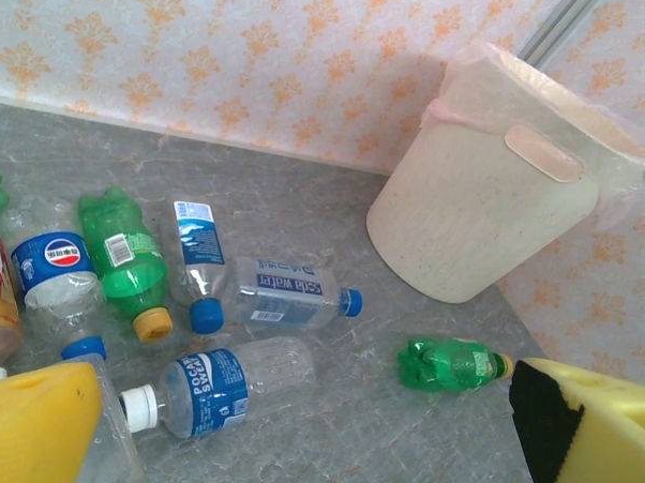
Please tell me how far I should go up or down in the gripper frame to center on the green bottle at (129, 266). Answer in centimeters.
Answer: 11.8 down
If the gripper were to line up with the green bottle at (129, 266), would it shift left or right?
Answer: left
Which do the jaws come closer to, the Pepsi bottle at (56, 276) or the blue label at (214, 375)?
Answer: blue label
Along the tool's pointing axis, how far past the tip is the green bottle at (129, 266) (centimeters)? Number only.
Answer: 24.3
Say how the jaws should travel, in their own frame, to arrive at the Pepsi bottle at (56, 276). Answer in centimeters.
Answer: 19.6 left / 10.8 down / 21.0 forward
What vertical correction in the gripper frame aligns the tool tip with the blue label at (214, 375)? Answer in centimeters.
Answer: 17.3 down
